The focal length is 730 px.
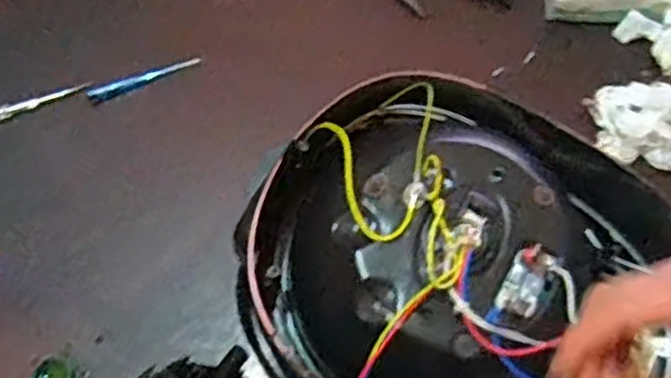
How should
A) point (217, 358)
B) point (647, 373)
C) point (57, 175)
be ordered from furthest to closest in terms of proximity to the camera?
1. point (57, 175)
2. point (217, 358)
3. point (647, 373)

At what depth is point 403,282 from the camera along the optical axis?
47.5cm

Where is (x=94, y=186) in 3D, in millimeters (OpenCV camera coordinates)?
(-234, -3, 717)

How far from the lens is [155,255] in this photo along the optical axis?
69.4 cm

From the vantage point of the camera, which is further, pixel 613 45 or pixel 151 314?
pixel 613 45

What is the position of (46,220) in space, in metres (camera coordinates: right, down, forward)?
(-0.274, 0.029, 0.703)

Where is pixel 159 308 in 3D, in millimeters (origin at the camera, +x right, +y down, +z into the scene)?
(-160, 108, 675)

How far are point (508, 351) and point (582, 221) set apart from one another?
201mm

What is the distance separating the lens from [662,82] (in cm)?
74.2

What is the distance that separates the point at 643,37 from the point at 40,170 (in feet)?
2.074

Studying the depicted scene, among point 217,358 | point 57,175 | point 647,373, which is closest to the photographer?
point 647,373

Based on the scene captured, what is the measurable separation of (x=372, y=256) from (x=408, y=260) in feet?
0.078

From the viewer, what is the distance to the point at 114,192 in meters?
0.716

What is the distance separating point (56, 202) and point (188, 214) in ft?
0.414

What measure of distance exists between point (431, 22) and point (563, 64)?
0.146 m

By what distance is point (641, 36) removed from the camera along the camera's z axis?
755 millimetres

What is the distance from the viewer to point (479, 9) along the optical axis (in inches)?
30.57

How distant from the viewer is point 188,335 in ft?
2.182

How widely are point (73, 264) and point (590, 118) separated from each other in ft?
1.708

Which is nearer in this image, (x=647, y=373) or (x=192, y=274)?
(x=647, y=373)

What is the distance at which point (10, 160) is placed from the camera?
71.6 centimetres

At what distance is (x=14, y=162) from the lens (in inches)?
28.21

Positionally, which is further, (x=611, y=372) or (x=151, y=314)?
(x=151, y=314)
